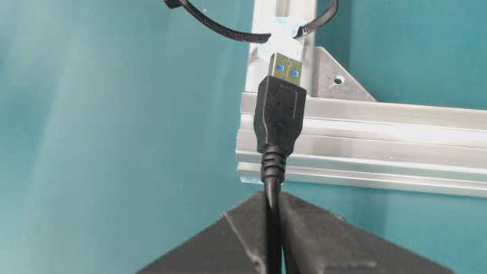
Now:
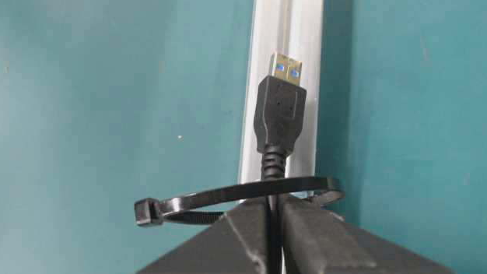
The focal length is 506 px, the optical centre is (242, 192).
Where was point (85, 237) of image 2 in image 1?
[125, 86]
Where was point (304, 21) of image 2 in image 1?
out of view
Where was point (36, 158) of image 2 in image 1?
[86, 28]
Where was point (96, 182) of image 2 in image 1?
[135, 45]
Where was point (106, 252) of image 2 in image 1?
[142, 96]
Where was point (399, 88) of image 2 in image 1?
out of view
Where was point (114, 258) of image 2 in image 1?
[149, 100]
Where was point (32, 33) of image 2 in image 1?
out of view
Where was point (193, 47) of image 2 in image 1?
out of view
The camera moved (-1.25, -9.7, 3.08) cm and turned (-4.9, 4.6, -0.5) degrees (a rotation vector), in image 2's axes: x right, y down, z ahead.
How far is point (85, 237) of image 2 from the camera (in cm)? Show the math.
In image 1: (125, 86)
Lens distortion: small
Corrected for the turn = (125, 86) rotated by (4.9, -4.6, 0.5) degrees = (79, 36)
Shift in y = 36 - 237 = -201 px
Pixels from centre = 36 - 192 = -156 px
Depth = (focal length · move down - pixels from centre · move ahead) / shift = (506 · (-9.7) - (-156) · 3.08) / (-201) = (-4908.2 - (-480.48)) / (-201) = -4427.72 / (-201) = 22.0 cm
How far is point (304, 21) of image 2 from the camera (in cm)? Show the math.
In image 1: out of view, so can't triangulate
Depth ≈ 22.6 cm
